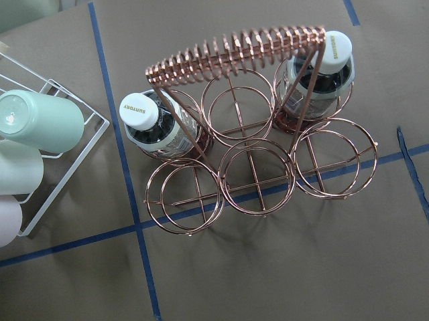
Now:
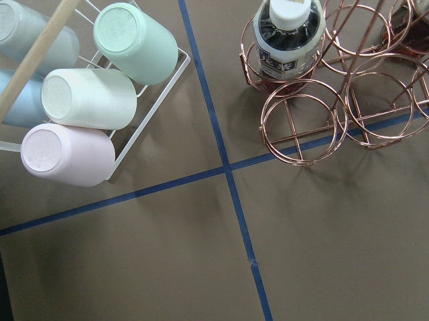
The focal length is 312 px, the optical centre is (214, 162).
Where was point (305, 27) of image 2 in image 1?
[159, 125]
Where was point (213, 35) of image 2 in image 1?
hidden
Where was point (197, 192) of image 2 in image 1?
[109, 249]
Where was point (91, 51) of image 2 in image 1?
hidden
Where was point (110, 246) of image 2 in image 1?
[26, 301]
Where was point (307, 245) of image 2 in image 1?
[208, 303]
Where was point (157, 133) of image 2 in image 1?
[76, 191]
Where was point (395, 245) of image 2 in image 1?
[287, 304]
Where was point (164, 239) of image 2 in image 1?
[77, 295]
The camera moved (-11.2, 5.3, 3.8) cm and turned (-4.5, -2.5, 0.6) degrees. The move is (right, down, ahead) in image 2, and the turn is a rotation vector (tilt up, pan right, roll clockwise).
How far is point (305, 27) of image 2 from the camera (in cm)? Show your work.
Same point in image 1: (159, 125)
Lens distortion: small
Corrected for the turn = (159, 125) rotated by (4.5, 2.5, -0.6) degrees = (172, 101)
Parallax in x = 172 − 305 = -133 px
Pixels from centre = 172 − 214 = -42 px
Depth = (focal length × move right − pixels from centre × move ahead) / parallax = (312 × (-11.2) − (-42) × 3.8) / (-133) = (-3494.4 − (-159.6)) / (-133) = -3334.8 / (-133) = 25.1 cm
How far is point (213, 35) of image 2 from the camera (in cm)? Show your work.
Same point in image 1: hidden, so can't triangulate
Depth ≈ 46.4 cm
